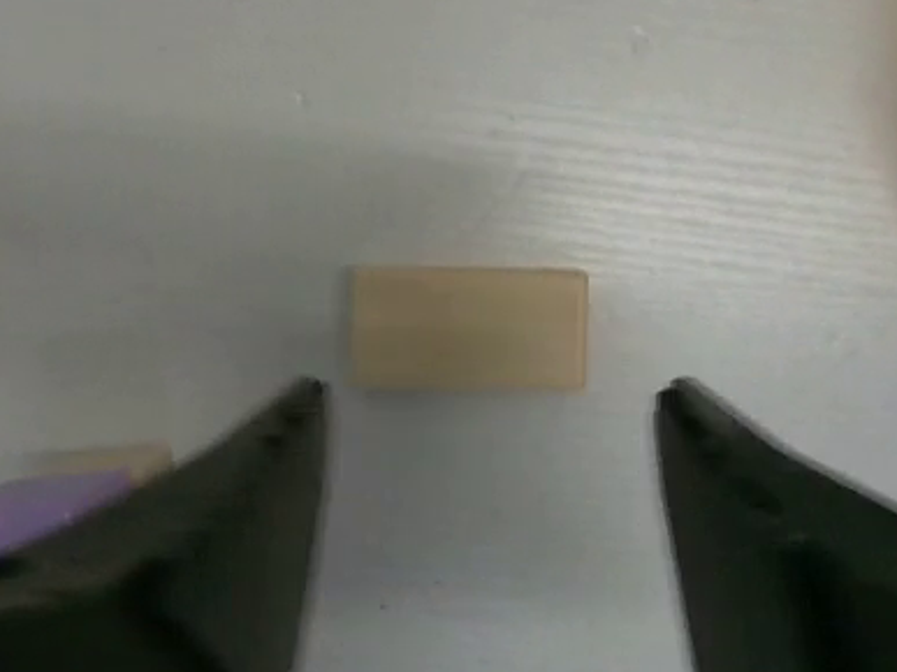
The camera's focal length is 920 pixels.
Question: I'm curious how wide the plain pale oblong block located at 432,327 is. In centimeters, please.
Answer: 3.0

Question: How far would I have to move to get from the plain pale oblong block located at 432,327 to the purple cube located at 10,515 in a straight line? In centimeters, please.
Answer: 9.8

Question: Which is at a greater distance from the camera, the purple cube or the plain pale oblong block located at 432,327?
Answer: plain pale oblong block

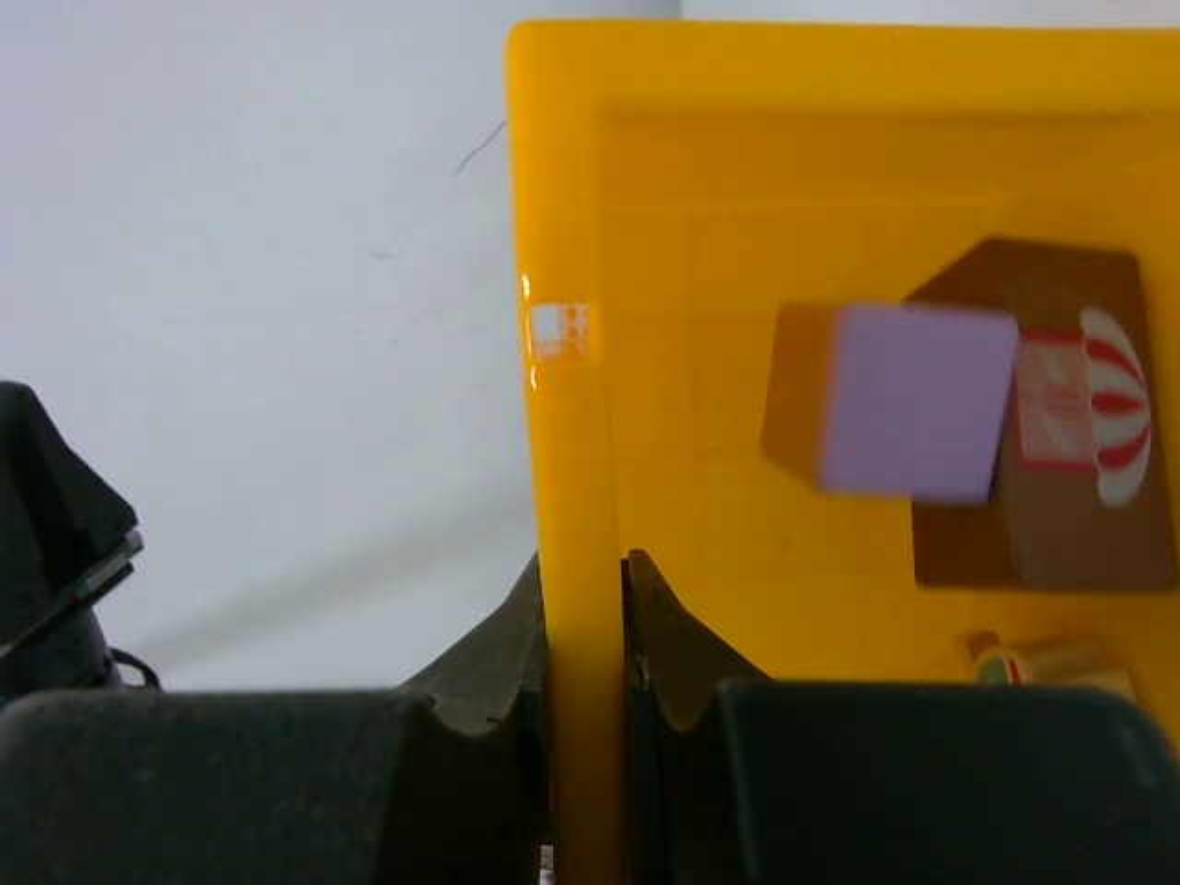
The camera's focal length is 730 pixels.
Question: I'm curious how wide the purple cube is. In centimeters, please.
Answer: 3.8

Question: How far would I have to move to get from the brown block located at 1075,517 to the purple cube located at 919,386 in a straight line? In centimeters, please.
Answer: 4.8

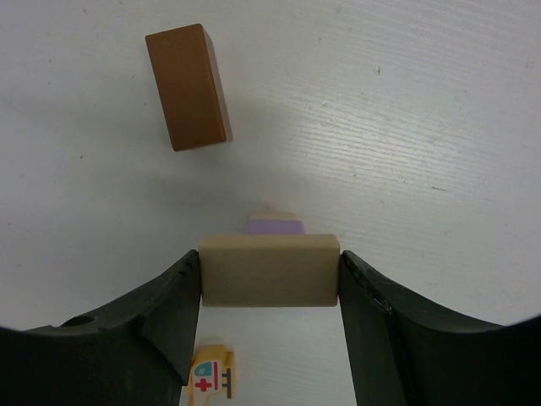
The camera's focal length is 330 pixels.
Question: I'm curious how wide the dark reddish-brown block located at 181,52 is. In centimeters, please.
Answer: 3.2

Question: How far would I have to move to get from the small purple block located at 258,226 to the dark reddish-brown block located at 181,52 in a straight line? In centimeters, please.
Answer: 9.7

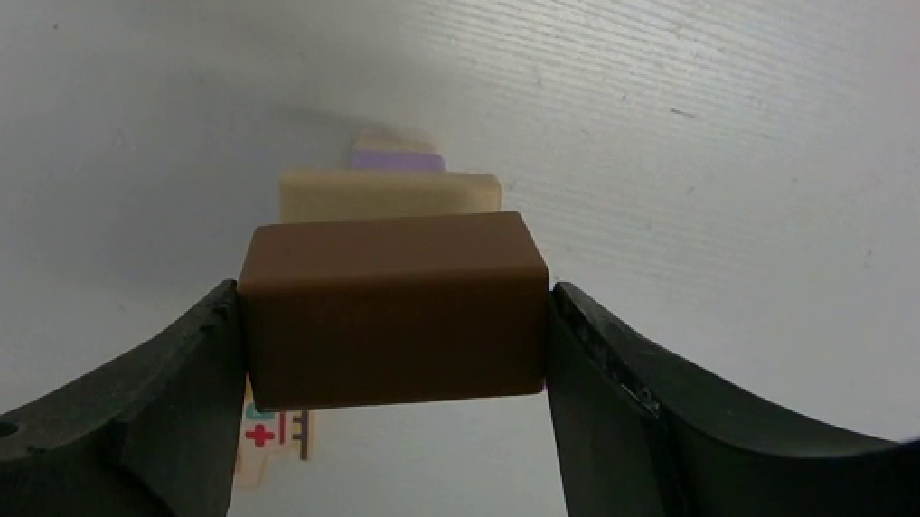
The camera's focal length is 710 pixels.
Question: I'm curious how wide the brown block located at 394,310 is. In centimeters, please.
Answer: 3.8

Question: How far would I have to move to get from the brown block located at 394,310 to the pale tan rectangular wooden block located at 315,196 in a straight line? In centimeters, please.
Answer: 6.2

